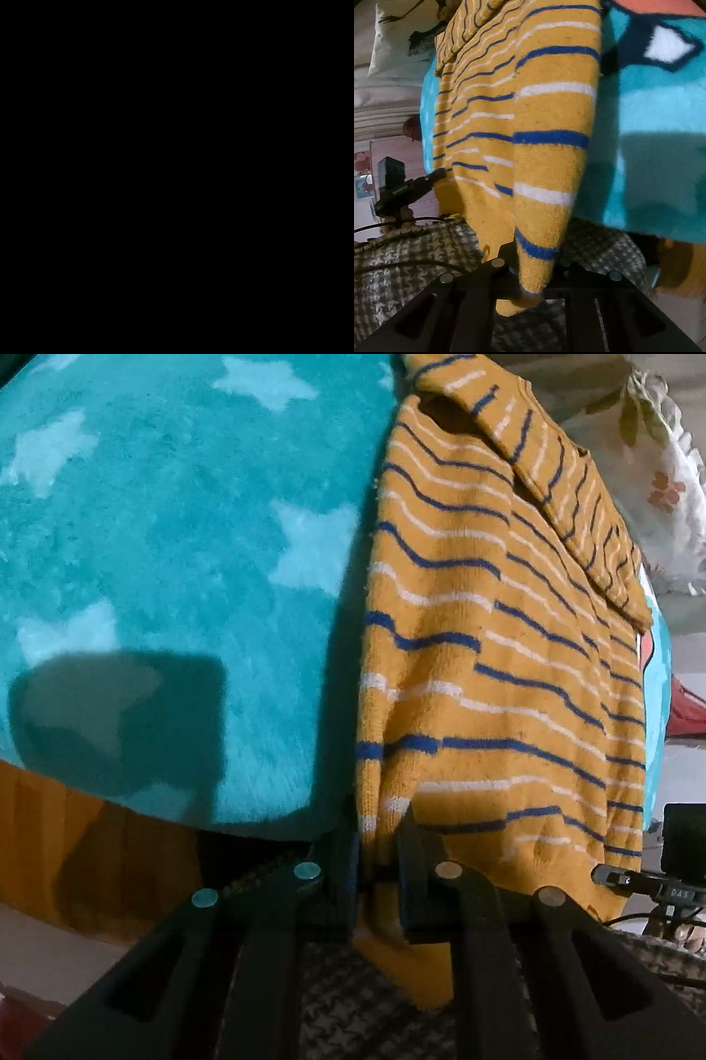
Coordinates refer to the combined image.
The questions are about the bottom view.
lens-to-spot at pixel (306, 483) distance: 0.12m.
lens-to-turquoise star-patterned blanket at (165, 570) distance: 0.10m.
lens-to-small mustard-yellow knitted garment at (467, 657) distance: 0.12m.
